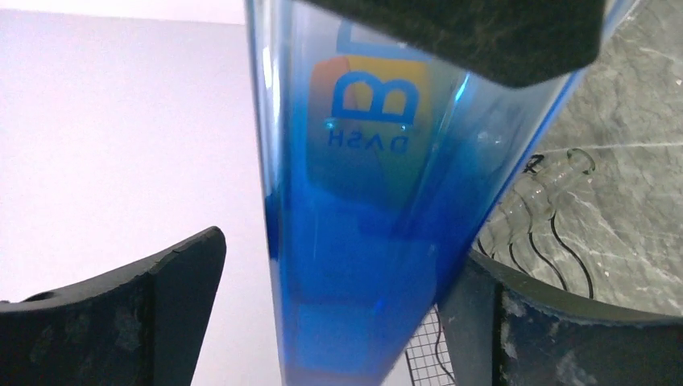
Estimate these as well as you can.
(1) Tell me how far it is between pixel [61, 96] and pixel [517, 207]. Measure in inches. A rough figure will do. Return JSON.
Solution: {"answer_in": 30}
(2) Say which is nearer to the lens: pixel [517, 207] or pixel [61, 96]. Return JSON.
Solution: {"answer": "pixel [517, 207]"}
(3) Can you see whether pixel [270, 321] or pixel [575, 191] is farther from the camera? Return JSON.
Solution: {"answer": "pixel [270, 321]"}
